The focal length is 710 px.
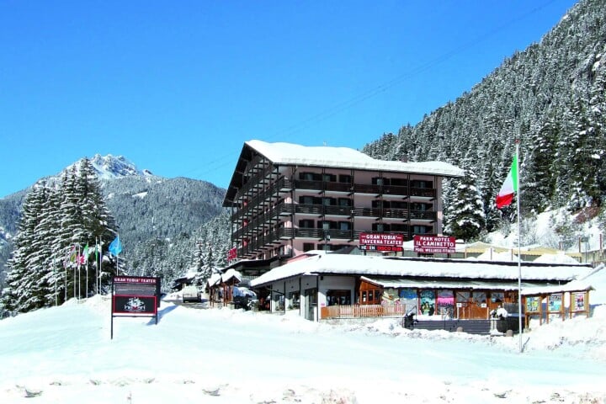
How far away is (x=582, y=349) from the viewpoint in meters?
28.6

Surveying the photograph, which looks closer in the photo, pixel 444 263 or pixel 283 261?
pixel 444 263

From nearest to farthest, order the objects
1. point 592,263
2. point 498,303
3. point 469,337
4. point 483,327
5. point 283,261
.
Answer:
point 469,337 → point 483,327 → point 498,303 → point 592,263 → point 283,261

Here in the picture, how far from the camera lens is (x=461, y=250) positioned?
6419 centimetres

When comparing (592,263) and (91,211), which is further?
(91,211)

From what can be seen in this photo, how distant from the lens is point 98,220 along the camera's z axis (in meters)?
79.2

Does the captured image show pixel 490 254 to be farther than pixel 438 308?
Yes

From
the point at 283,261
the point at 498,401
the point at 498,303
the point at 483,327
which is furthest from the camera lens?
the point at 283,261

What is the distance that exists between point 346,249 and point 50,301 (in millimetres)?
36013

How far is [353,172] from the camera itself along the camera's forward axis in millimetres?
71750

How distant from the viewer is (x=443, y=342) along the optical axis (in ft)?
104

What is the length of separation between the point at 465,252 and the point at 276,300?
1786cm

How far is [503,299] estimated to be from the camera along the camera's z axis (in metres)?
47.4

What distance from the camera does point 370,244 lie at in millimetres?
53719

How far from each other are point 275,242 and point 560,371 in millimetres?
50440

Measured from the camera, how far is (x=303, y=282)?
49688 millimetres

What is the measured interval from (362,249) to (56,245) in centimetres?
3857

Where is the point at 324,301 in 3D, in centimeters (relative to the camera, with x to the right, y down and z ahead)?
(139, 645, 4603)

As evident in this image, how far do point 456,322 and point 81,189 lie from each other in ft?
171

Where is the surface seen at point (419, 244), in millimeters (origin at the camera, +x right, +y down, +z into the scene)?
(8849, 3227, 54062)

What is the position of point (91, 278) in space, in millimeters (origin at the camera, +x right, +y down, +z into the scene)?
(-22887, 8236, 77000)

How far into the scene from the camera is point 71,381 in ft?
57.8

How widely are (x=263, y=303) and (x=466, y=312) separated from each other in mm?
21294
